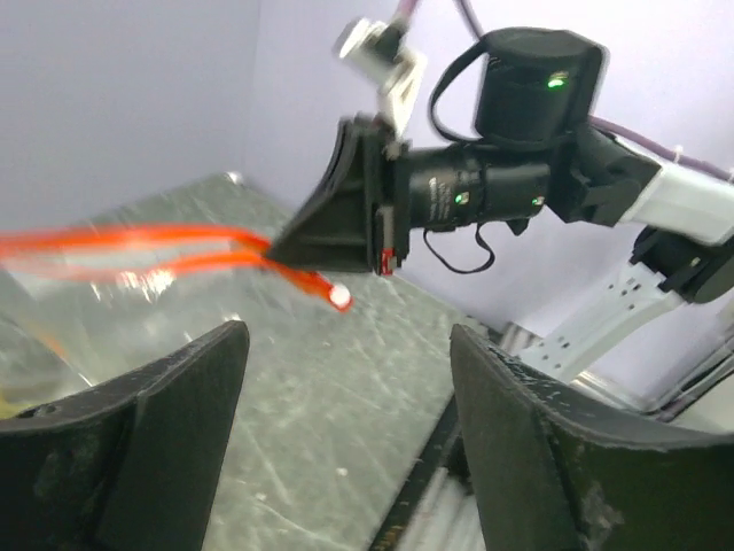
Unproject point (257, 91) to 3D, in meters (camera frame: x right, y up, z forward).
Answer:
(-0.233, 0.402, 0.961)

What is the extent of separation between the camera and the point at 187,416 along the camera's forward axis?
0.104 meters

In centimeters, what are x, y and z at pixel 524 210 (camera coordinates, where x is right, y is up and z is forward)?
(11.2, 4.8, 31.6)

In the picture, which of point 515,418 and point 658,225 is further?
point 658,225

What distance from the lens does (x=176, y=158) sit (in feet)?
2.987

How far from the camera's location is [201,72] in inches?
33.08

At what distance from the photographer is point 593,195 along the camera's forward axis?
306 millimetres

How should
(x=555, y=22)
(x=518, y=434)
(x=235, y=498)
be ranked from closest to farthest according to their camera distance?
1. (x=518, y=434)
2. (x=235, y=498)
3. (x=555, y=22)

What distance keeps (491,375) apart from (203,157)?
0.994m

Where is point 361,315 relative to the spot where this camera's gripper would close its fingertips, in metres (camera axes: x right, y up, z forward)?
(-0.008, -0.047, 0.663)

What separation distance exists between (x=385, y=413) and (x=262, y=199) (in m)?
0.582

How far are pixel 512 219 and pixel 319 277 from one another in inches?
5.78

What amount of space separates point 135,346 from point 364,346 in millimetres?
347

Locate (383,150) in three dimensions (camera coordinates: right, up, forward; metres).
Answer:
(0.011, 0.078, 0.276)

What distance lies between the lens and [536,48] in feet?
0.853

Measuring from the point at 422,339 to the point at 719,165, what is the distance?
511mm

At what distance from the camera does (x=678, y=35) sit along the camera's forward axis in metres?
0.584

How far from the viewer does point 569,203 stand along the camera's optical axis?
0.319 m

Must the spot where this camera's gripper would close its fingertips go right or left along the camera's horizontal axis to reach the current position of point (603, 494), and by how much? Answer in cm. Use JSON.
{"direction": "right", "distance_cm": 2.8}

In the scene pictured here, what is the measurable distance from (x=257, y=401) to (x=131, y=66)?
569mm

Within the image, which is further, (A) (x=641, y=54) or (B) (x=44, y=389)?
(A) (x=641, y=54)

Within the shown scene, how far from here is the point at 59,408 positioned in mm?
81

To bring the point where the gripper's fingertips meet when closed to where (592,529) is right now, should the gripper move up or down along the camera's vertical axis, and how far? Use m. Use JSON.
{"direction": "down", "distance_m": 0.016}

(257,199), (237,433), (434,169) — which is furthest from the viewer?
(257,199)

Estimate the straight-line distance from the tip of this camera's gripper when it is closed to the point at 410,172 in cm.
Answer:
15.5

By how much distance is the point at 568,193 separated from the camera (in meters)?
0.317

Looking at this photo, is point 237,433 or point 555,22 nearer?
point 237,433
